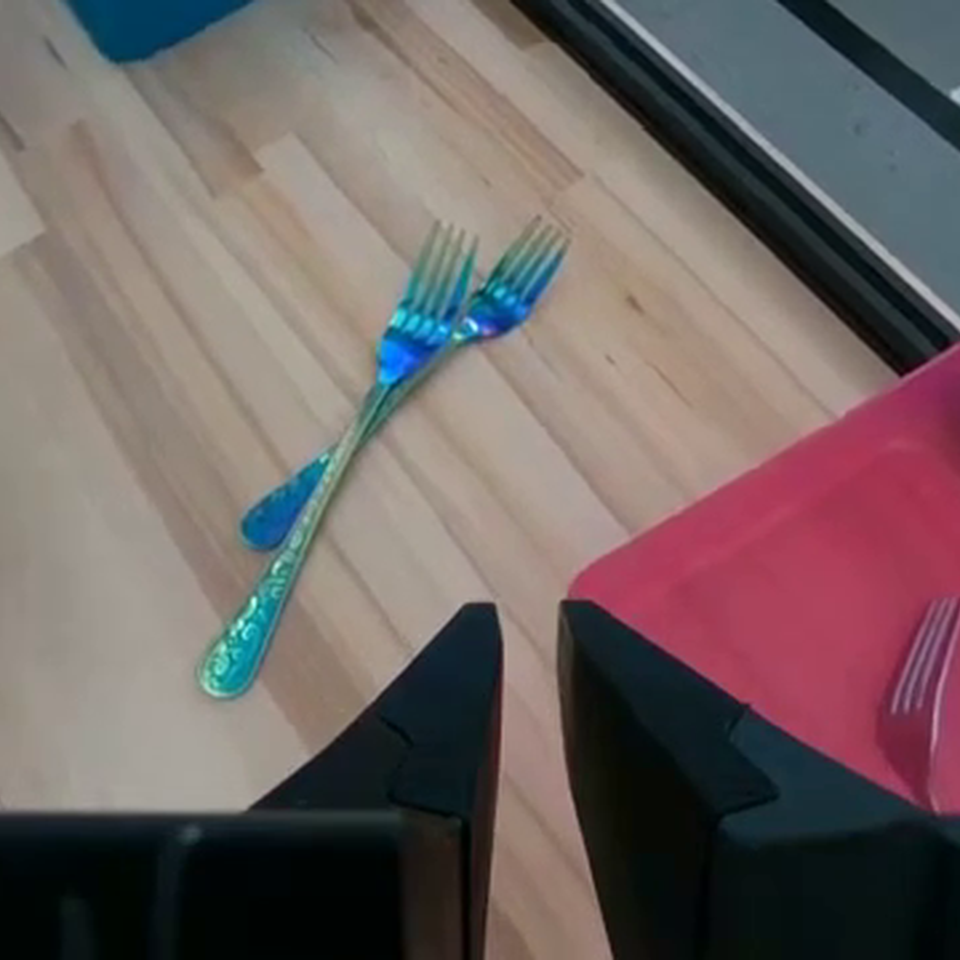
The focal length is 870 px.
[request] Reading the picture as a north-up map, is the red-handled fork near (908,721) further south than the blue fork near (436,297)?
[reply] yes
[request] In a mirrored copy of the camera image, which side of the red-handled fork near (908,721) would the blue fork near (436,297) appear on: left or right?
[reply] right
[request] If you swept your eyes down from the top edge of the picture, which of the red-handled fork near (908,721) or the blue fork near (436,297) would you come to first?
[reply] the blue fork
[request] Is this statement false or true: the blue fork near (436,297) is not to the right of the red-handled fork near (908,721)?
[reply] true
